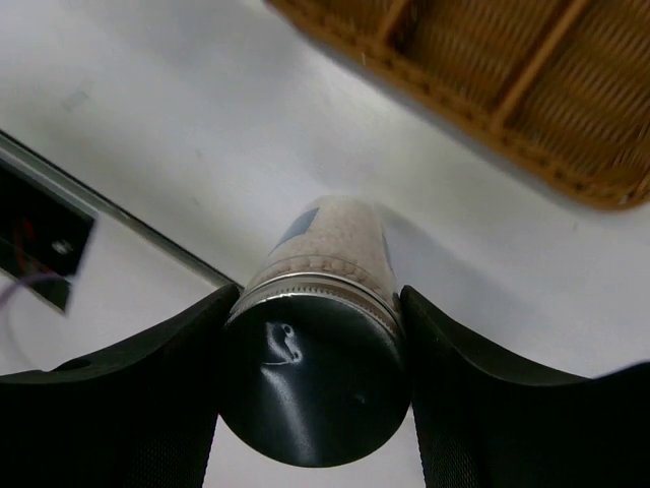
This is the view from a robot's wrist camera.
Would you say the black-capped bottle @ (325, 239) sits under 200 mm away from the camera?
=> yes
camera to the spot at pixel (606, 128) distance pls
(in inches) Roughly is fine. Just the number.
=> 11
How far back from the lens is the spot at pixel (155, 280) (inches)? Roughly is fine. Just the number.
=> 15
